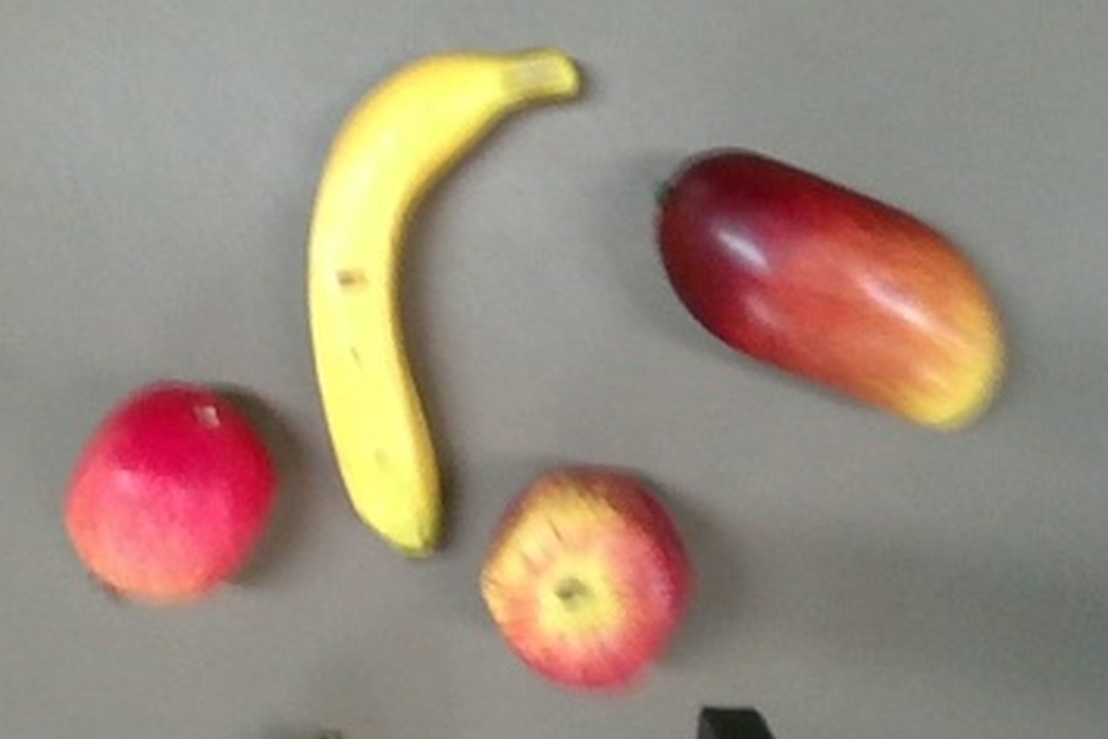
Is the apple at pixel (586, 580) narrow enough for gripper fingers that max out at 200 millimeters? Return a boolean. true
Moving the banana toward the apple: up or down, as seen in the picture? down
